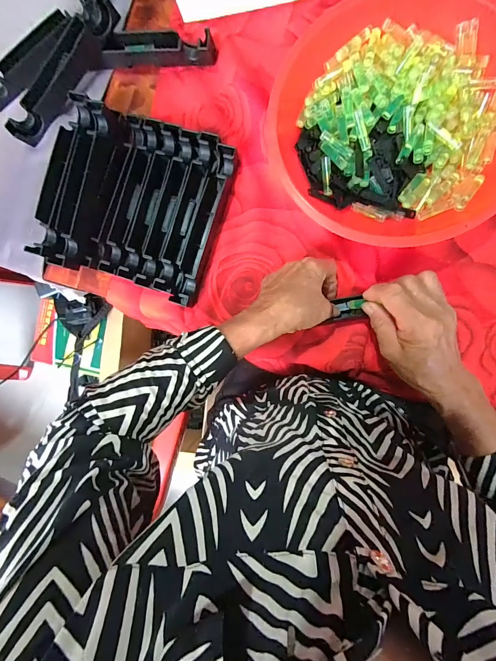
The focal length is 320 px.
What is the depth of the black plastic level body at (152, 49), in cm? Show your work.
Edge pixels: (102, 51), (216, 47)
Actual size ≈ 14.1 cm
Apparent size = √((216 - 102)² + (51 - 47)²) = 114 px
Depth = focal length × actual size / apparent size = 320 × 14.1 / 114 = 39.6 cm
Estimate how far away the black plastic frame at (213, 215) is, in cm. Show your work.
Edge pixels: (229, 147), (182, 305)
Actual size ≈ 20.1 cm
Apparent size = √((229 - 182)² + (305 - 147)²) = 165 px
Depth = focal length × actual size / apparent size = 320 × 20.1 / 165 = 39.0 cm
